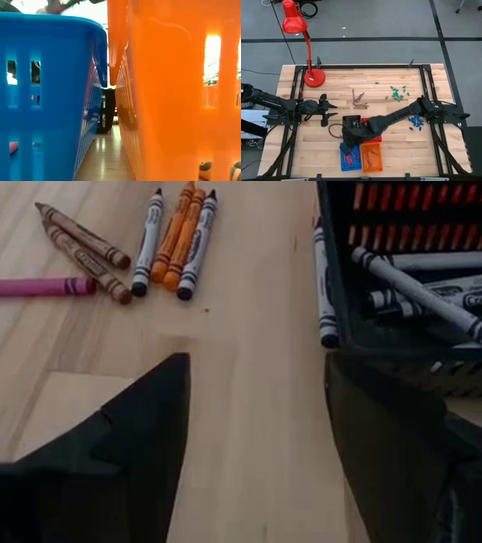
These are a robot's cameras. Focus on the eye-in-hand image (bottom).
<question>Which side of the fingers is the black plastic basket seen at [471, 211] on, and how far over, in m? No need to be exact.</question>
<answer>0.11m to the right</answer>
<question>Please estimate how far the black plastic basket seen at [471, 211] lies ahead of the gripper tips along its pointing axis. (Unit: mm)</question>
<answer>132mm</answer>
